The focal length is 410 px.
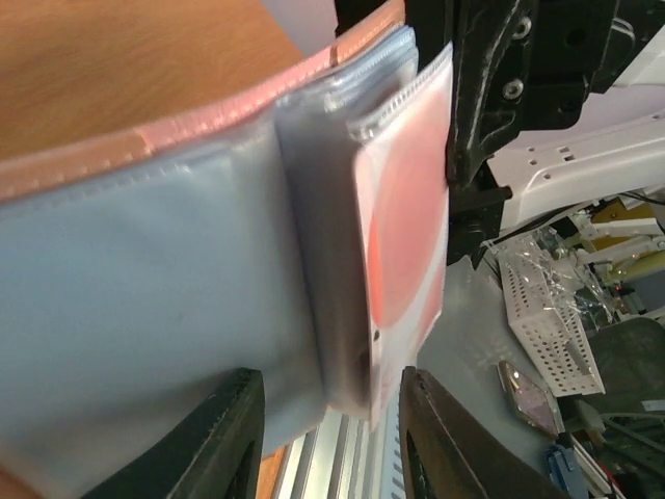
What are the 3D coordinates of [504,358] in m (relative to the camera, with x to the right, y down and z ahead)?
(0.276, 0.176, 0.637)

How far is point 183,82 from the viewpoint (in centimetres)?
34.8

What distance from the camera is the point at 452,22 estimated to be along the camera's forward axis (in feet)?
0.39

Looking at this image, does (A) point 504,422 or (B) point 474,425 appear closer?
(B) point 474,425

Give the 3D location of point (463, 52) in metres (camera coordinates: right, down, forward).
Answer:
(0.037, -0.053, 0.111)

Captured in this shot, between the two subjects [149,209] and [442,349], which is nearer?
[149,209]

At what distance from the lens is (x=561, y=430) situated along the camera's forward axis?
0.67m

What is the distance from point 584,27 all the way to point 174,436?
17.6 cm

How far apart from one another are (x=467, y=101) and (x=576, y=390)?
31.67 inches

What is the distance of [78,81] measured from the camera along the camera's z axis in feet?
0.86

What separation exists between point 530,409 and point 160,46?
635 mm

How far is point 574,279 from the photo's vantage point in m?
1.24

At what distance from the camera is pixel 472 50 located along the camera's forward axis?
0.363 ft

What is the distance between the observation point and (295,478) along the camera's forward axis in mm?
251

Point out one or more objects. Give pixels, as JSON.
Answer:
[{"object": "red blotch", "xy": [405, 208]}]

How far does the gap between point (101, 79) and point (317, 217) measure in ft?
0.92

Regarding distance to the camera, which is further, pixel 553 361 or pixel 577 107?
pixel 553 361

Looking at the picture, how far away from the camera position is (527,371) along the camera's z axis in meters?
0.69
